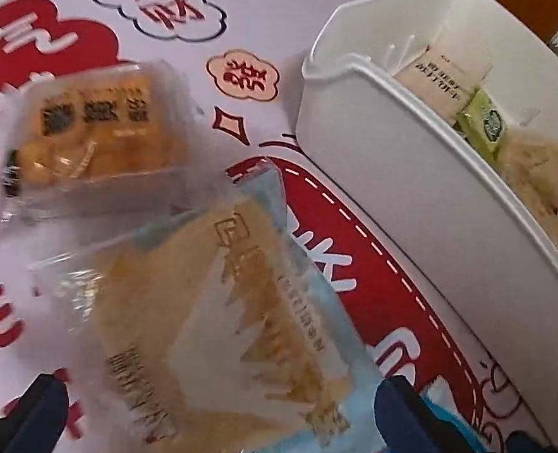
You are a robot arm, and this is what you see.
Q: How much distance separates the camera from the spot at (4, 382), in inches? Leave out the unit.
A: 5.2
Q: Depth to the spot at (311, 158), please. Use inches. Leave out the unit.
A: 8.8
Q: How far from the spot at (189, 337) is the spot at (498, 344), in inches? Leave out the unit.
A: 6.6
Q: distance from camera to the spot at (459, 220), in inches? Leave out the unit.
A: 6.5
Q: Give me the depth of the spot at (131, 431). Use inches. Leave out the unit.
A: 4.6
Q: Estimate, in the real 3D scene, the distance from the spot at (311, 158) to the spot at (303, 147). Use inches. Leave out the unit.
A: 0.3
